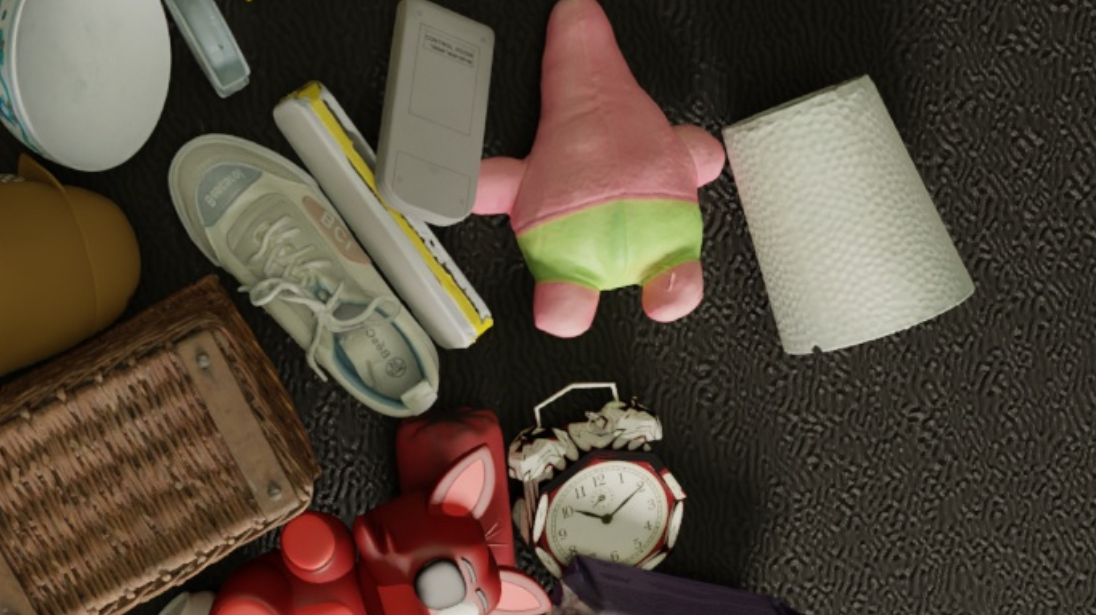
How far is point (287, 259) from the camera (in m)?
0.94
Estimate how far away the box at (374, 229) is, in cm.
100.1
